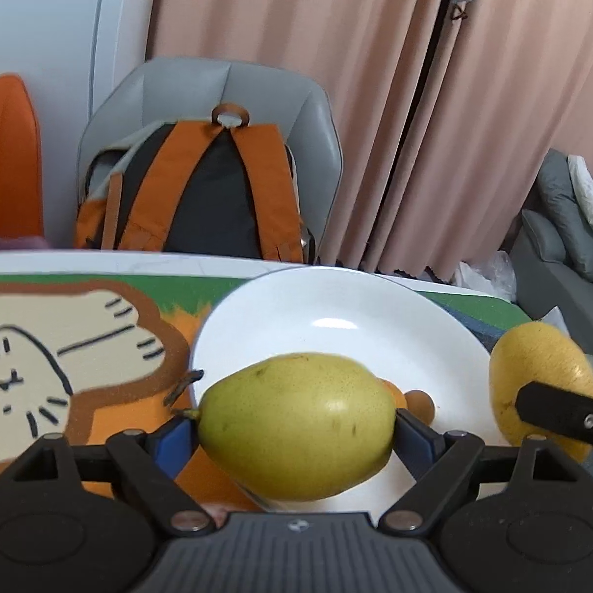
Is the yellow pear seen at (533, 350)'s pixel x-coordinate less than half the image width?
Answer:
no
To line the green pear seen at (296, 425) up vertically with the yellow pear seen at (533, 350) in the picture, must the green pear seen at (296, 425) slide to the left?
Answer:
no
